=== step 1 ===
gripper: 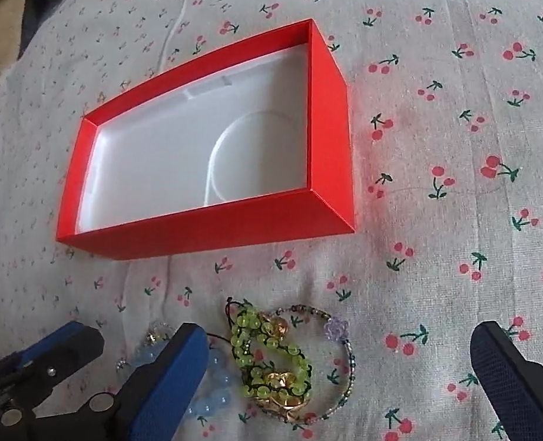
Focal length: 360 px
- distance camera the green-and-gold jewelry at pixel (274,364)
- The green-and-gold jewelry at pixel (274,364) lies at roughly 6.7 in from the camera.
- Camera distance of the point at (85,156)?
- The z-distance from the camera to the point at (85,156) is 9.0 in.
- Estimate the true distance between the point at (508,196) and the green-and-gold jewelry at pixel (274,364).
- The Euclidean distance from the point at (508,196) to the green-and-gold jewelry at pixel (274,364) measures 5.3 in.
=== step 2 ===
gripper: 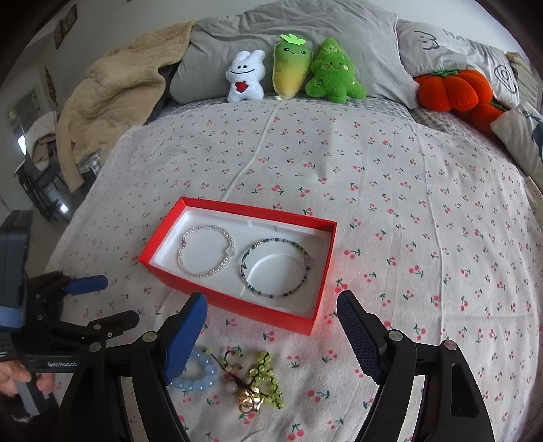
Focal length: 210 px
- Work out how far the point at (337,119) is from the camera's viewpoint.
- The distance between the lens and the point at (337,119) is 12.8 in.
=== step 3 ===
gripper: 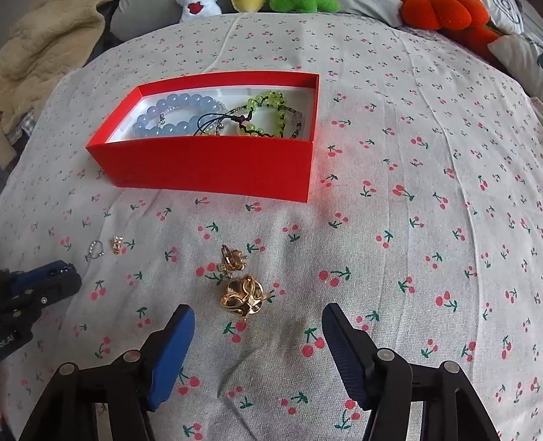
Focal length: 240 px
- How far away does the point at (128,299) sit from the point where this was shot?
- The point at (128,299) is at a depth of 5.4 in.
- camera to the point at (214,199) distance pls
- Along the camera's viewing axis, the point at (214,199) is 6.8 in out.
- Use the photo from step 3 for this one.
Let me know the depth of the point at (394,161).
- The distance between the camera and the point at (394,161) comes out to 7.1 in.
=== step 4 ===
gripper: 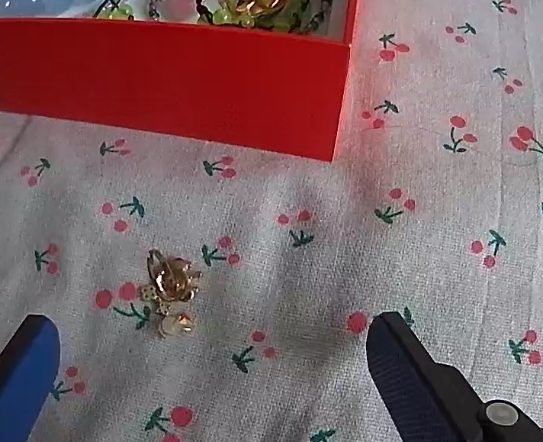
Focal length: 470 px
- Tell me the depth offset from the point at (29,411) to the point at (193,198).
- The distance from the camera to the point at (193,198) exceeds that to the point at (29,411) by 2.5 in.
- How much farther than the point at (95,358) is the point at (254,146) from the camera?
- The front-to-back separation from the point at (95,358) back to the point at (254,146) is 1.0 in.
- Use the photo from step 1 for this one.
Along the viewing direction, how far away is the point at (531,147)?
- Looking through the camera, the point at (531,147) is about 5.2 in away.
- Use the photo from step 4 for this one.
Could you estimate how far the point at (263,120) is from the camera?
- The point at (263,120) is at a depth of 5.5 in.
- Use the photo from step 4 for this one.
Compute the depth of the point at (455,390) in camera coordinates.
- The camera sees the point at (455,390) at a depth of 3.3 in.
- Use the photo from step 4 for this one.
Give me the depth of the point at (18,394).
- The distance between the lens and the point at (18,394) is 3.2 in.
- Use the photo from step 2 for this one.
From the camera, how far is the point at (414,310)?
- Relative to the camera, the point at (414,310) sits at a depth of 6.5 in.
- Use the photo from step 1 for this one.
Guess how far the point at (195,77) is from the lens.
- The camera depth at the point at (195,77) is 7.6 in.
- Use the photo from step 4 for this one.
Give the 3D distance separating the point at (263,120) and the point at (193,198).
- Measured point to point, the point at (263,120) and the point at (193,198) are 1.3 in apart.
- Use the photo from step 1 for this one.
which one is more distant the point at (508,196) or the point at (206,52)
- Of the point at (508,196) and the point at (206,52), the one farther from the camera is the point at (206,52).
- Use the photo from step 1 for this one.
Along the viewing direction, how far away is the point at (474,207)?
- Looking through the camera, the point at (474,207) is about 5.5 in away.
